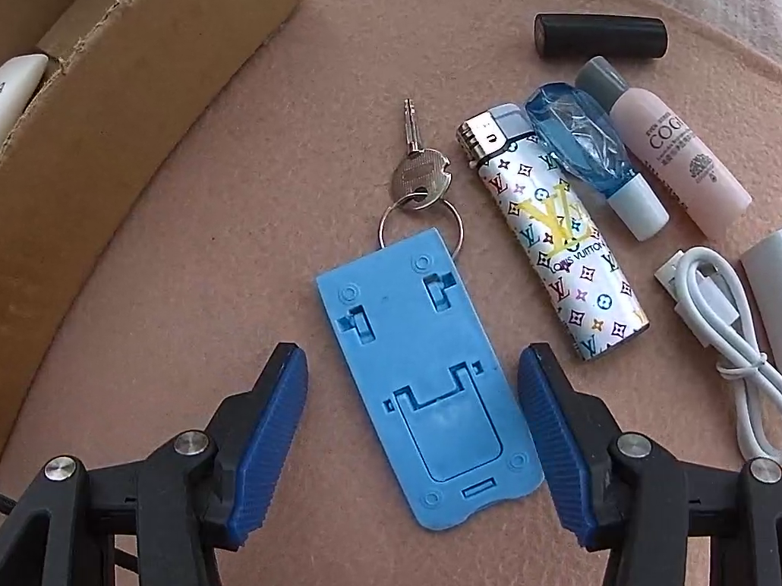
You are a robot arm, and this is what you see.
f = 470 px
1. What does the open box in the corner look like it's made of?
Brown corrugated cardboard
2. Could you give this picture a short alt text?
A gripper with blue pads hovers over a key on a blue tag, beside a lighter, small bottles and a white cable.
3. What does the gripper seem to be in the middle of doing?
Reaching to grasp the blue key tag
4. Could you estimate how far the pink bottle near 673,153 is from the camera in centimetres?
Roughly 12.7 cm
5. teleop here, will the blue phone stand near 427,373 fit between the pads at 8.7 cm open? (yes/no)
Yes
